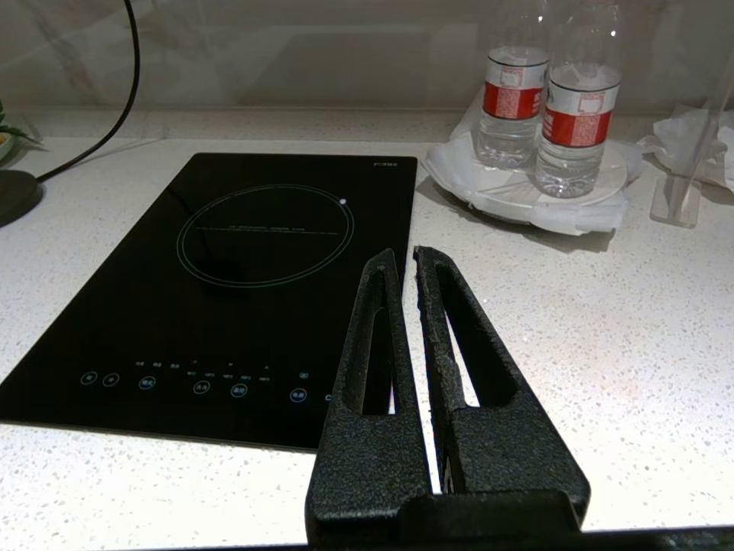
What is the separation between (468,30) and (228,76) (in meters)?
0.32

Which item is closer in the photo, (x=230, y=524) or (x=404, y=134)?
(x=230, y=524)

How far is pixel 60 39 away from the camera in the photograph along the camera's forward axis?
673 millimetres

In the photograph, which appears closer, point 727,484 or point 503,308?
point 727,484

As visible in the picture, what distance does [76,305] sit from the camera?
45.6 cm

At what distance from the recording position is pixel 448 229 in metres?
0.53

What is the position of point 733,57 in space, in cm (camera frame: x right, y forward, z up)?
(43.2, 57.4, 25.8)

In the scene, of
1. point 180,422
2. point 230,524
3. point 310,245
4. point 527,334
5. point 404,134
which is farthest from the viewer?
point 404,134

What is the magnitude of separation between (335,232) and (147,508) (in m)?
0.30

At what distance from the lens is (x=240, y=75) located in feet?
2.21

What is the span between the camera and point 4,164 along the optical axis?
69.0 cm

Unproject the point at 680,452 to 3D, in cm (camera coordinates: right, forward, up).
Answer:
(20.9, 32.5, -11.8)

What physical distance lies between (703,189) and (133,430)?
2.070 feet

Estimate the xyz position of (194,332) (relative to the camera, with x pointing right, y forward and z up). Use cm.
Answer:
(-14.7, 42.1, -4.8)

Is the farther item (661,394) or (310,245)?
(310,245)

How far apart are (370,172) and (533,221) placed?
22.1 centimetres

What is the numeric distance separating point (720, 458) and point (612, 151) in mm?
343

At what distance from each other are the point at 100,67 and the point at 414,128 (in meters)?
0.45

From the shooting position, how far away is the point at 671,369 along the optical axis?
37.6 centimetres

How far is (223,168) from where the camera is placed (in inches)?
25.37

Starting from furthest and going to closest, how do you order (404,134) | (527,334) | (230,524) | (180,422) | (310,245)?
1. (404,134)
2. (310,245)
3. (527,334)
4. (180,422)
5. (230,524)

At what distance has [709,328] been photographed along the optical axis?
1.330ft

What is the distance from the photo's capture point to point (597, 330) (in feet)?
1.34
